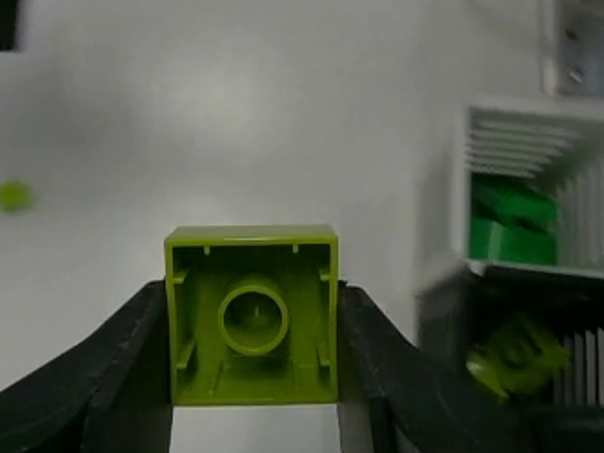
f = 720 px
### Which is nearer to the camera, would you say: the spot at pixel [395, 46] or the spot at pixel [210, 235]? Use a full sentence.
Of the spot at pixel [210, 235] and the spot at pixel [395, 46], the one nearer the lens is the spot at pixel [210, 235].

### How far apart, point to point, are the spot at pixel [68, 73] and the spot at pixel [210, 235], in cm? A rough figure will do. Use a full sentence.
The distance separating the spot at pixel [68, 73] and the spot at pixel [210, 235] is roughly 33 centimetres.

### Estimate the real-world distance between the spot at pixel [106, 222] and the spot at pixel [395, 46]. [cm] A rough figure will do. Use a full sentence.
The distance separating the spot at pixel [106, 222] and the spot at pixel [395, 46] is roughly 21 centimetres.

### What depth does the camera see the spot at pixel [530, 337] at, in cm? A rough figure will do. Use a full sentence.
The spot at pixel [530, 337] sits 38 centimetres from the camera.

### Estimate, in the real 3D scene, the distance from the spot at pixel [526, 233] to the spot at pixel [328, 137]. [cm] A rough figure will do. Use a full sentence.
The Euclidean distance from the spot at pixel [526, 233] to the spot at pixel [328, 137] measures 13 centimetres.

